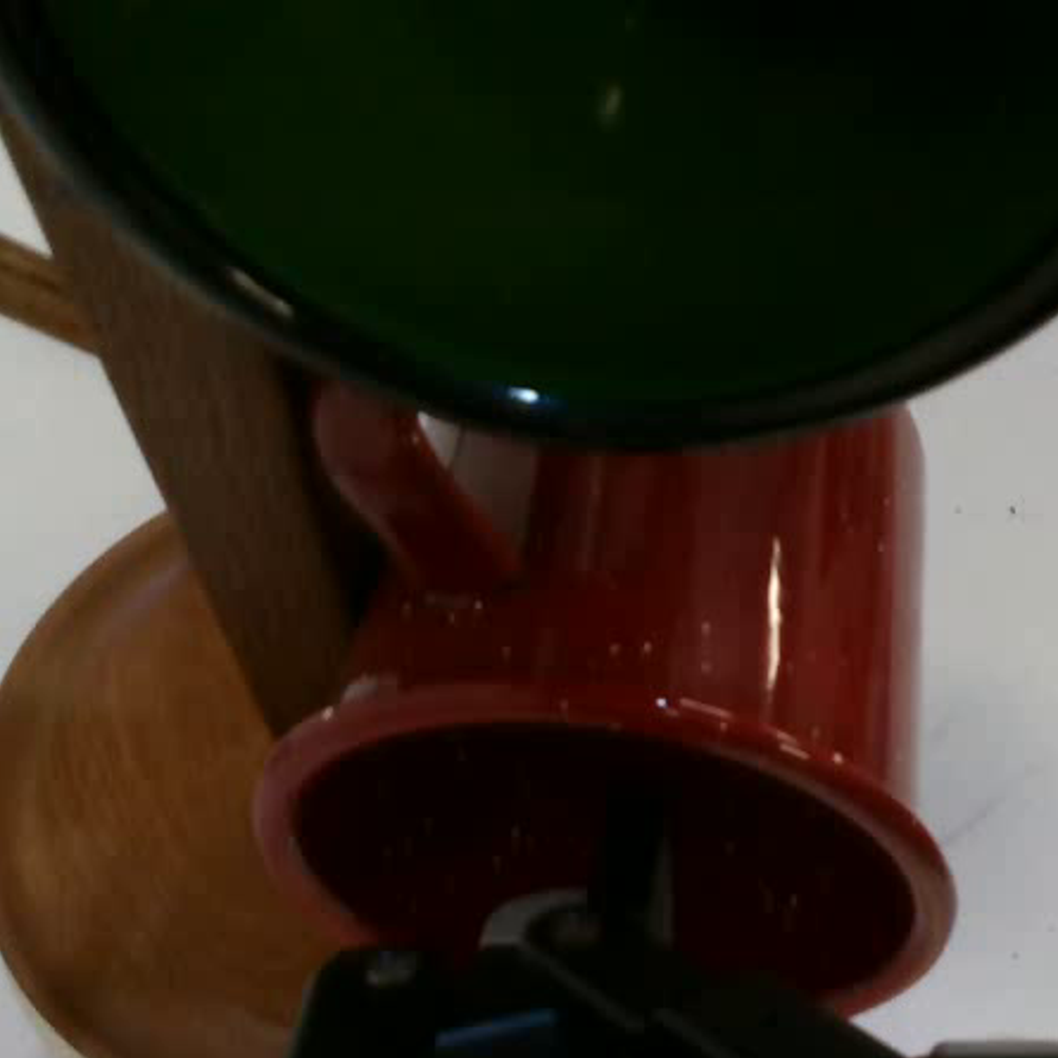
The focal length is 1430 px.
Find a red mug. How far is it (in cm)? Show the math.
Location: (690, 631)
Opposite edges: (343, 688), (916, 712)
Apparent span = sqrt((916 - 343)^2 + (712 - 688)^2) = 574 px
Actual span: about 7.8 cm
Depth = focal length * actual span / apparent span = 1430 * 7.8 / 574 = 19.4 cm
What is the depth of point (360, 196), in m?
0.119
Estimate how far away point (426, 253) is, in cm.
12.2
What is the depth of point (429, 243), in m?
0.122
